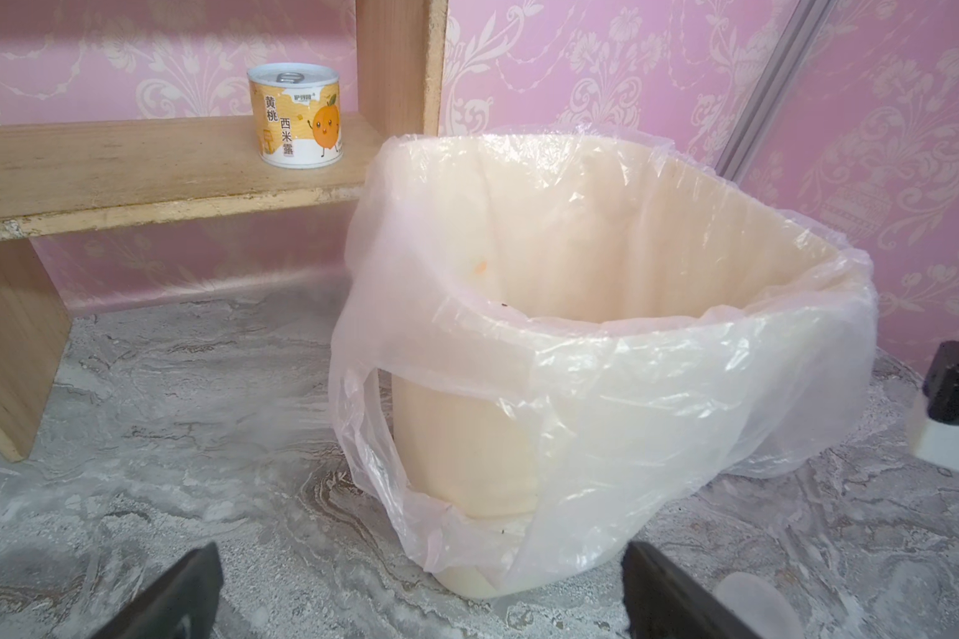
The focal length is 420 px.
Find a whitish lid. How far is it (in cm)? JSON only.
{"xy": [278, 73], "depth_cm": 34.6}
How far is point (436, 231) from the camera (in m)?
0.314
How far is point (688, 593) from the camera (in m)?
0.072
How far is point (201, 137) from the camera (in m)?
0.398
